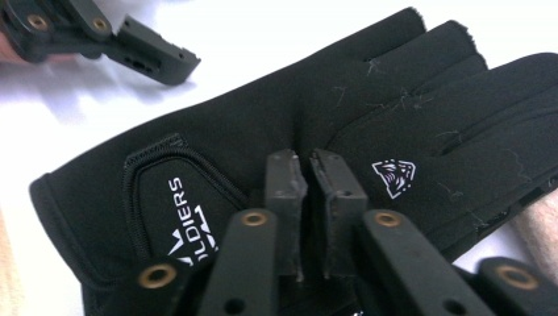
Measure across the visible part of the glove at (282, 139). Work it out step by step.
Actual span ≈ 21.0 cm
Endpoints: (57, 248), (473, 47)
Span in pixels = √((473 - 57)² + (248 - 47)²) = 462 px
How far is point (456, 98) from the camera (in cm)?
12.9
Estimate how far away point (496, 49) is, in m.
0.171
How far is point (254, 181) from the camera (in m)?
0.115
